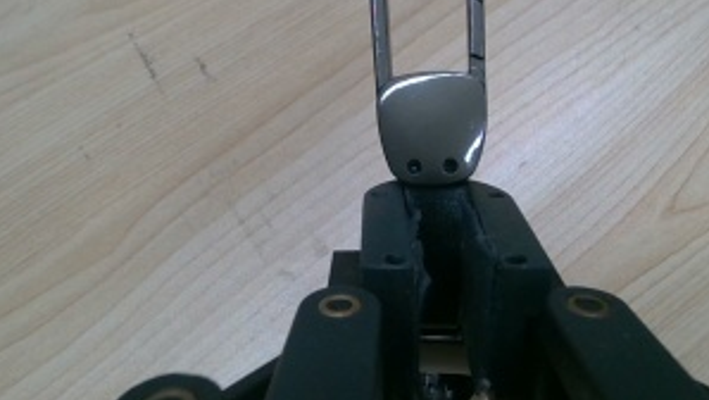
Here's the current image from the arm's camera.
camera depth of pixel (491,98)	8.3 inches
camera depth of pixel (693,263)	7.2 inches
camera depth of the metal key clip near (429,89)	4.1 inches
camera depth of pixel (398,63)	8.7 inches
